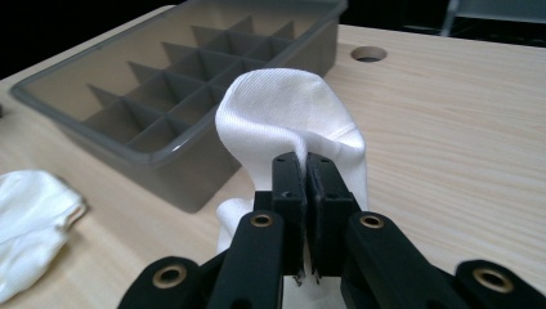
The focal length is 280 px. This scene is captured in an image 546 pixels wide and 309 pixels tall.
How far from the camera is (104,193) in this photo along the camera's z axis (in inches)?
10.68

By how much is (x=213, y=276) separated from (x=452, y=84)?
1.138 ft

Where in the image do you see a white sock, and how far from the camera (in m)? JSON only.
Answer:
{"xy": [283, 112], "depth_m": 0.140}

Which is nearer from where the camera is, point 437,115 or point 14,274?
point 14,274

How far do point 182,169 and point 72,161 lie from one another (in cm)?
19.4

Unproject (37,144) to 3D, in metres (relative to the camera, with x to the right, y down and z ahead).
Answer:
(-0.292, -0.013, 0.346)

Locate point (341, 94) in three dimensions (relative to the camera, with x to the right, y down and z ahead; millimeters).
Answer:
(82, -71, 328)

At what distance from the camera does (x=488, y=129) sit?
259 mm

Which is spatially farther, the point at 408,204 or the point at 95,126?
the point at 95,126

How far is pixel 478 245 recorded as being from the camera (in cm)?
18.9

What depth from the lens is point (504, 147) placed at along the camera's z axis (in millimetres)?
243

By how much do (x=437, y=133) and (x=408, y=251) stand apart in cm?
24.7

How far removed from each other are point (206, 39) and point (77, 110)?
0.202 meters

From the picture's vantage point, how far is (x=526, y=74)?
12.02 inches

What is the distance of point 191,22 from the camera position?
421 millimetres

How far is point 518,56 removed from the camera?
1.080 ft

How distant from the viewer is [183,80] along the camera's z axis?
0.314 m

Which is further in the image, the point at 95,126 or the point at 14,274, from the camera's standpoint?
the point at 95,126
